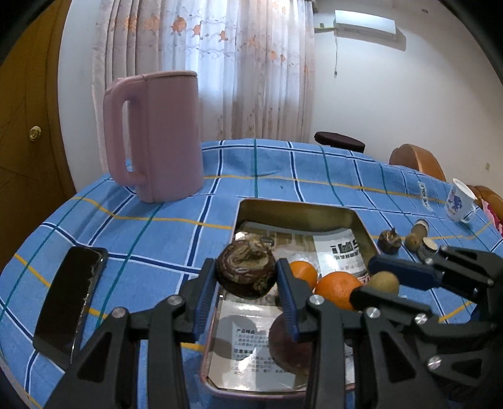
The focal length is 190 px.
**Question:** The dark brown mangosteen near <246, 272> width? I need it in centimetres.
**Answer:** 3.5 centimeters

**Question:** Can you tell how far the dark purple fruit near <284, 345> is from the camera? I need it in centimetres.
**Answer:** 10.2 centimeters

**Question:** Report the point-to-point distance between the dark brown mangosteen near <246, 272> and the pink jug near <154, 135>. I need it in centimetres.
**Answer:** 24.5 centimeters

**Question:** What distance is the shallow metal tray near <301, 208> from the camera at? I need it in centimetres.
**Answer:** 22.8 centimeters

